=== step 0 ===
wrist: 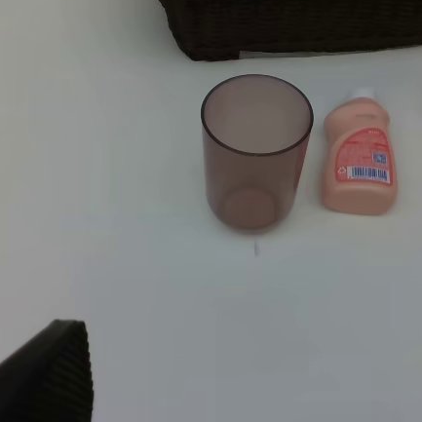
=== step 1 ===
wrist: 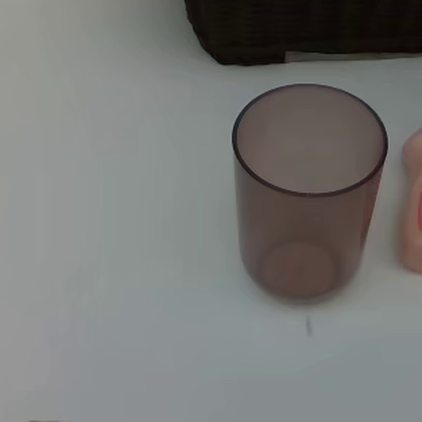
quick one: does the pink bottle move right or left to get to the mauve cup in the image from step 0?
left
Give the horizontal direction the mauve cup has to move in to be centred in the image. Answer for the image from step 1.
left
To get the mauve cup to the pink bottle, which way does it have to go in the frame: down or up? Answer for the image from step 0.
down
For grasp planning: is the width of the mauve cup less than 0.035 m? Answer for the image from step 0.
no
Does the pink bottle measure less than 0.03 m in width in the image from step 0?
no
